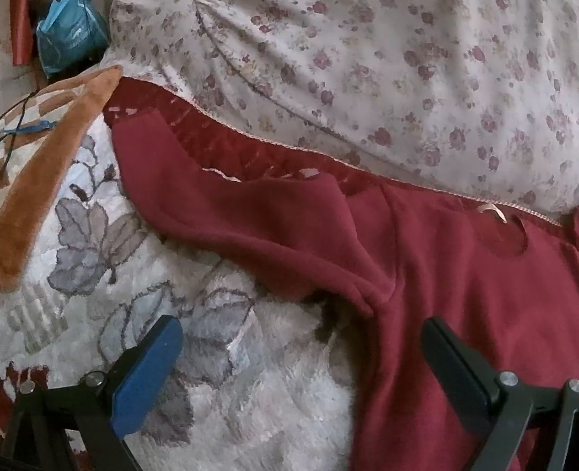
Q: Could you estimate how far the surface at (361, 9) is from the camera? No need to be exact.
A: 31 centimetres
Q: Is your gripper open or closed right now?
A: My gripper is open, with its two fingers spread well apart.
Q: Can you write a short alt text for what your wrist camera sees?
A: A dark red garment lies spread over a pale, fuzzy patterned blanket, with two dark gripper fingers in the foreground.
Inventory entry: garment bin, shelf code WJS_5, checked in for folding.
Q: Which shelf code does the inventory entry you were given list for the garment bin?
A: The shelf code listed is WJS_5.
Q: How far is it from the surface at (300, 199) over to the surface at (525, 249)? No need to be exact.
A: 28 centimetres
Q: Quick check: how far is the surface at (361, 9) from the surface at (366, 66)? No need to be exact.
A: 10 centimetres
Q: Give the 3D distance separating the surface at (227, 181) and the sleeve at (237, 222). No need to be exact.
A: 10 centimetres
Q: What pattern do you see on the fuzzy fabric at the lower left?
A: It has grey leaf shapes on a pale background.
